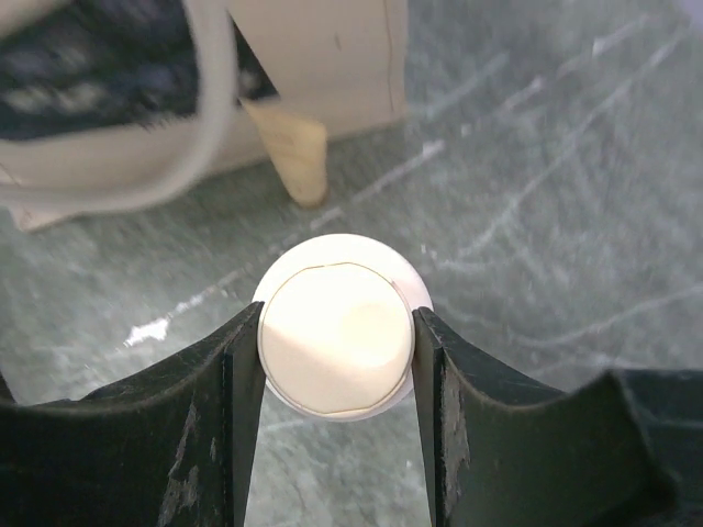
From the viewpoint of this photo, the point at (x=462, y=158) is 15.4in away.
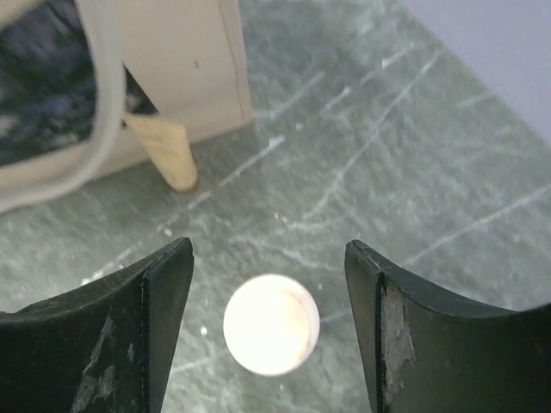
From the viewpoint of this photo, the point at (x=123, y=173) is 15.3in away.
